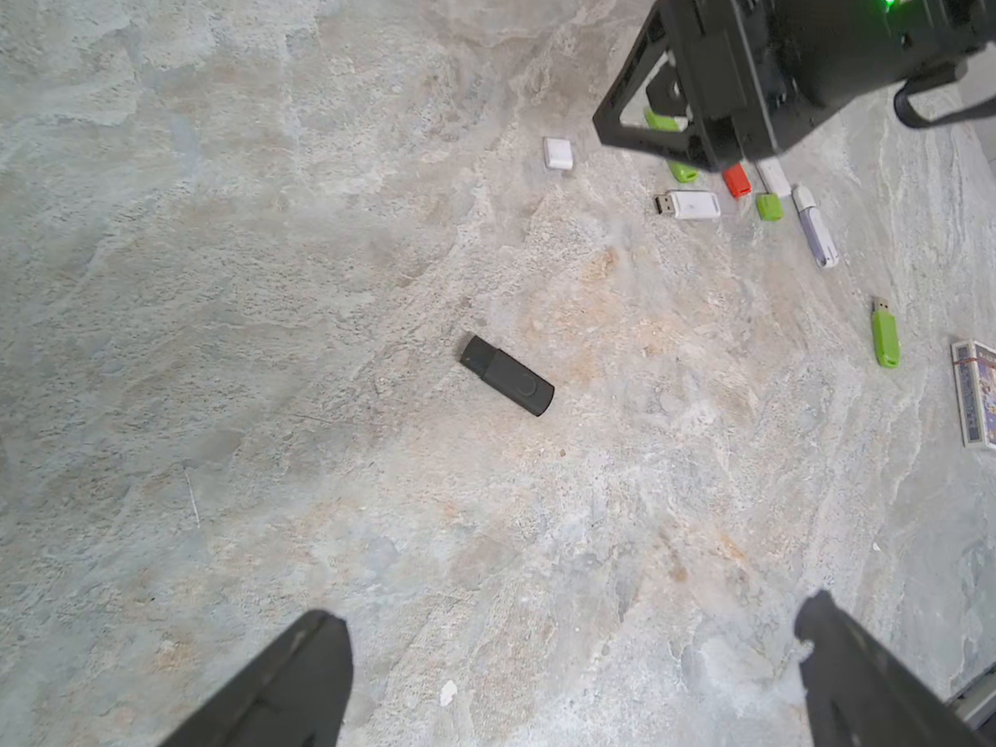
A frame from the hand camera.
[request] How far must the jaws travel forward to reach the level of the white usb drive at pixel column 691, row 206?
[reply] 318 mm.
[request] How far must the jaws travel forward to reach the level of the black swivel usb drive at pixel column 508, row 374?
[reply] 187 mm.
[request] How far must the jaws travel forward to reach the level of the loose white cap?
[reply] 297 mm.
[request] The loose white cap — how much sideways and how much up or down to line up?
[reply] Left by 13 mm and up by 11 mm.
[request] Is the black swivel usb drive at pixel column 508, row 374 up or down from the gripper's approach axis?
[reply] Down.
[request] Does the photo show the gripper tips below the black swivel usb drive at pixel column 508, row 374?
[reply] Yes.
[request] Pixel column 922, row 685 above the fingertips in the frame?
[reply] No.
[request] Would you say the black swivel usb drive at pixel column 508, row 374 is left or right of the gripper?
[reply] Left.
